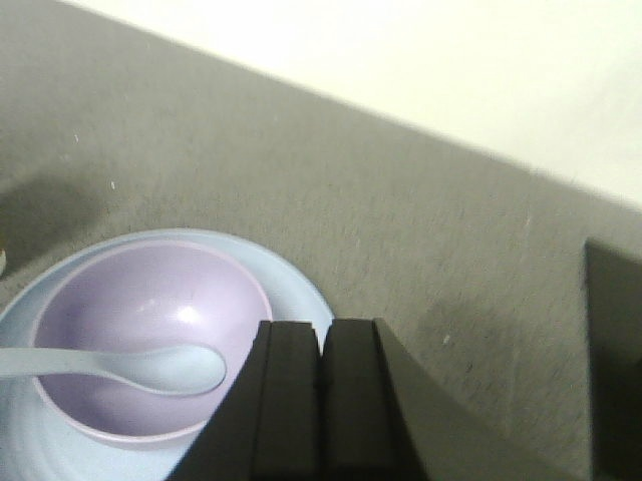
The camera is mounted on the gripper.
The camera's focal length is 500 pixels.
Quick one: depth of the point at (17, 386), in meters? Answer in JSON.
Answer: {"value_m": 0.302}
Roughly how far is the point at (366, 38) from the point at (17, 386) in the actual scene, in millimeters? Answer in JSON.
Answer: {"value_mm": 484}
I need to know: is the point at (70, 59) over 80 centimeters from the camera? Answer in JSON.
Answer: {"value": false}
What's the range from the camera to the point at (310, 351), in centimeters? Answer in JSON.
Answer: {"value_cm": 10.0}
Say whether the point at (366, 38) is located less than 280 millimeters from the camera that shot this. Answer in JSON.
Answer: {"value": false}
